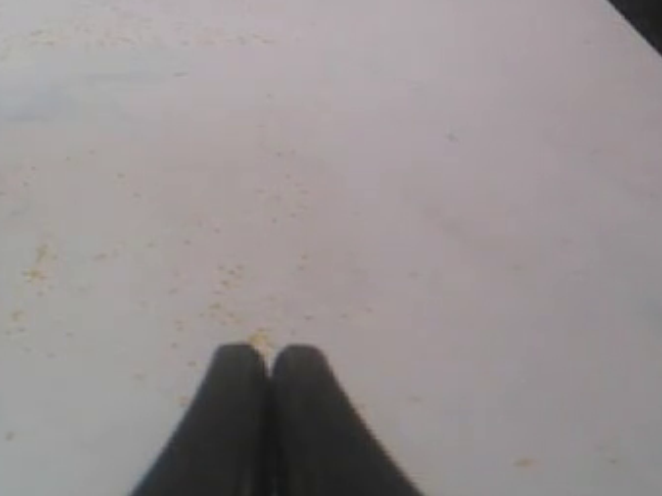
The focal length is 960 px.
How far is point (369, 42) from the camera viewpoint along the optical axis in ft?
1.625

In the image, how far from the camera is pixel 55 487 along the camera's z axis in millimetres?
293

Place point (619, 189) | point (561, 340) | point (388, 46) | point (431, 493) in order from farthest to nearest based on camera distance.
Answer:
point (388, 46) → point (619, 189) → point (561, 340) → point (431, 493)

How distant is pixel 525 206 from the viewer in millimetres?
394

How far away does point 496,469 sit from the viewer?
0.989ft

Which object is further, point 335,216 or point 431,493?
point 335,216

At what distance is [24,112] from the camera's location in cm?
44.4

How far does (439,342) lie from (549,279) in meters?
0.053

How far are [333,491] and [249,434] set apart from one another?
0.013 metres

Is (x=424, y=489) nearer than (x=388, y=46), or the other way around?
(x=424, y=489)

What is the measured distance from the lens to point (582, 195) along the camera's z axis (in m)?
0.400

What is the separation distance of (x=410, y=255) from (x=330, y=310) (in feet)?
0.140

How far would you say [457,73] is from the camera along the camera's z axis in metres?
0.472

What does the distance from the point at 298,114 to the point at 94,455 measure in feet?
0.652

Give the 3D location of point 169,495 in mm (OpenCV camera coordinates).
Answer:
(-14, 21, 85)

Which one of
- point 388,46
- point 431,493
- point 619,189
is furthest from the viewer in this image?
point 388,46

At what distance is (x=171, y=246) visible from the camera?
37.4cm

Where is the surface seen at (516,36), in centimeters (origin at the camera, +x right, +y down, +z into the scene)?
(9.5, -10.9, 50.1)

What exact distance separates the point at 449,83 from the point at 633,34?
0.107 m

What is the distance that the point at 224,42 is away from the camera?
0.495m

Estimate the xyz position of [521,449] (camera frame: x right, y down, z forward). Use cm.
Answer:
(5.7, 6.0, 30.6)

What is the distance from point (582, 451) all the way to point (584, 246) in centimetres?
9.5
